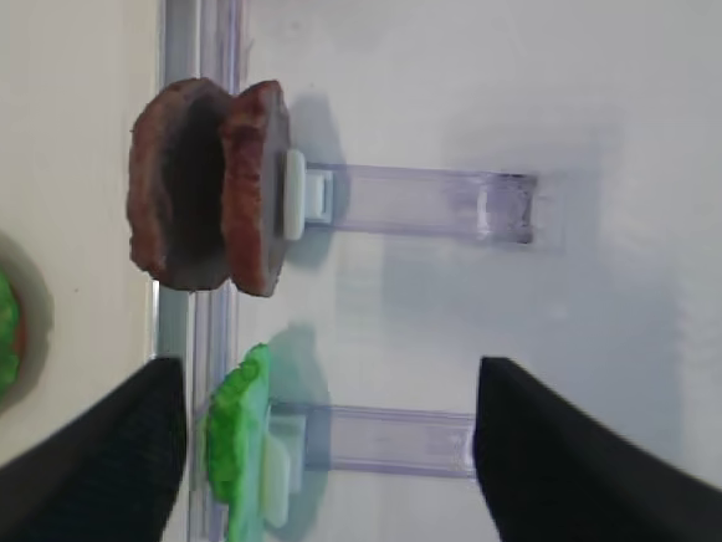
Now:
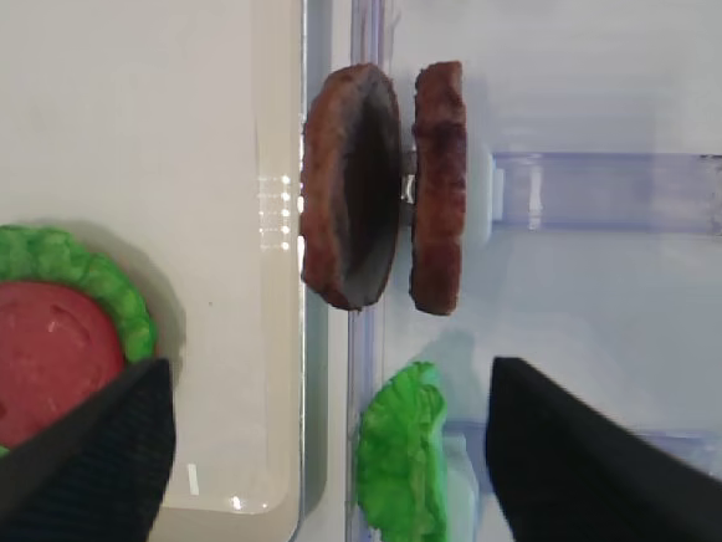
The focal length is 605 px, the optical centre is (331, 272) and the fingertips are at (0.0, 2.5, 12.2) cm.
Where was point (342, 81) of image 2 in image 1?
[170, 90]
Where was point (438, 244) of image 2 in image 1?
[238, 226]
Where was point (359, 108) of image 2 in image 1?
[184, 114]
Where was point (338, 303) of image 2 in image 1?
[166, 282]
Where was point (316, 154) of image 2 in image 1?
[138, 148]
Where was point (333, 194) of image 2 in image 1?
[153, 183]
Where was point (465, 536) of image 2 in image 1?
[281, 501]
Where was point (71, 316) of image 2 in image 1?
out of view
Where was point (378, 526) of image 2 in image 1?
[227, 501]
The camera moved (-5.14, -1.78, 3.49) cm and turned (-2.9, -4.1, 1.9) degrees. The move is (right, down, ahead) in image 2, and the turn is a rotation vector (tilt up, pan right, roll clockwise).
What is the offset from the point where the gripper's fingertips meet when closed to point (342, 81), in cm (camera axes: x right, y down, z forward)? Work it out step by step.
Same point in image 1: (170, 90)
Lens distortion: small
Without the rotation = (170, 90) rotated by (2.9, 4.1, -1.9) degrees = (207, 64)
Shift in x = 207 - 342 = -135 px
Pixels from centre = 207 - 331 = -124 px
Depth = (focal length * move right - pixels from centre * move ahead) / shift = (605 * (-5.14) - (-124) * 3.49) / (-135) = (-3109.7 - (-432.76)) / (-135) = -2676.94 / (-135) = 19.8 cm
Right of the camera = (x - centre x) * depth / focal length = (342 - 331) * 19.8 / 605 = 0.4 cm
Down from the camera = (y - centre y) * depth / focal length = (81 - 272) * 19.8 / 605 = -6.3 cm
From the fingertips = (right, down, depth) - fingertips = (0.4, -6.3, 19.8) - (0.0, 2.5, 12.2) = (0.4, -8.8, 7.6) cm
Between the fingers? no
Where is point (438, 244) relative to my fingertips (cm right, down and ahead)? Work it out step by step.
Same point in image 1: (238, 226)
Lens distortion: small
Without the rotation = (238, 226) rotated by (2.9, 4.1, -1.9) degrees = (280, 198)
Shift in x = 280 - 438 = -158 px
Pixels from centre = 280 - 331 = -51 px
Depth = (focal length * move right - pixels from centre * move ahead) / shift = (605 * (-5.14) - (-51) * 3.49) / (-158) = (-3109.7 - (-177.99)) / (-158) = -2931.71 / (-158) = 18.6 cm
Right of the camera = (x - centre x) * depth / focal length = (438 - 331) * 18.6 / 605 = 3.3 cm
Down from the camera = (y - centre y) * depth / focal length = (244 - 272) * 18.6 / 605 = -0.9 cm
From the fingertips = (right, down, depth) - fingertips = (3.3, -0.9, 18.6) - (0.0, 2.5, 12.2) = (3.3, -3.4, 6.4) cm
Between the fingers? no
